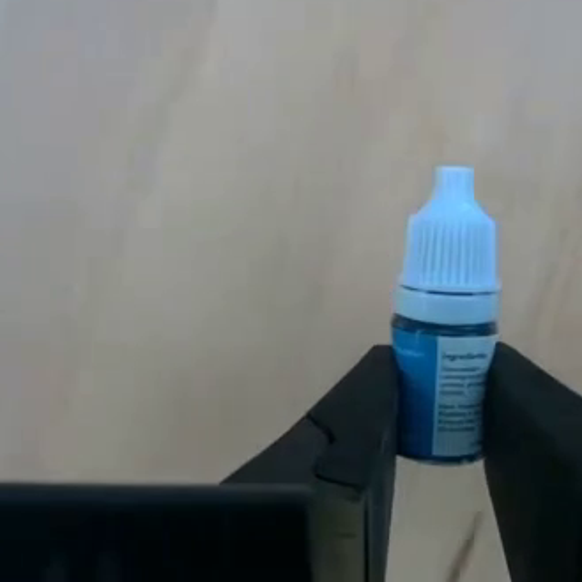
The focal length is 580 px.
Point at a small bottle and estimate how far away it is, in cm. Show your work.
Pixel: (444, 328)
Edge pixels: (439, 462), (449, 167)
Span in pixels = √((449 − 439)² + (462 − 167)²) = 295 px
Real span ≈ 4.9 cm
Depth = focal length × real span ÷ span in pixels = 580 × 4.9 ÷ 295 = 9.6 cm
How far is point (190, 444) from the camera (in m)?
0.128
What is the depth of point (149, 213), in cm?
13.3
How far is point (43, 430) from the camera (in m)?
0.128
